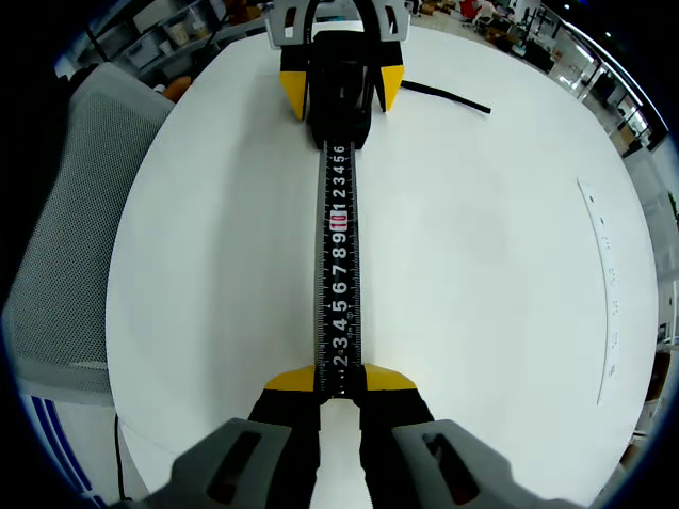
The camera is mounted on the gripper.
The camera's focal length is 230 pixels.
Input: Not the pixel distance, the real one: how far is the blade at pixel (338, 255) from the point at (191, 297)? Answer in centimetres. No need to be exact.
Output: 11 cm.
Input: Is the point at (201, 201) further away from the camera than the point at (408, 280)? True or false?
Output: True.
Input: What's the distance from my viewpoint to the point at (168, 249)? Answer in centimetres. No need to be exact.
Output: 15 cm.
Input: I'd like the distance from the camera to the blade at pixel (338, 255). Answer in centimetres. No need to be exact.
Output: 13 cm.
Input: Can you tell if the point at (418, 295) is more than 20 cm away from the camera? True or false?
Output: False.
Input: Give me the depth of the point at (191, 297). Answer in centimetres. No need to be exact.
Output: 14 cm.
